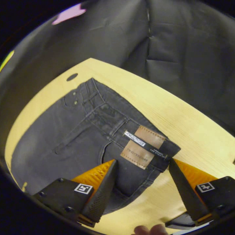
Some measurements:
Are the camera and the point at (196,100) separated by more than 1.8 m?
no

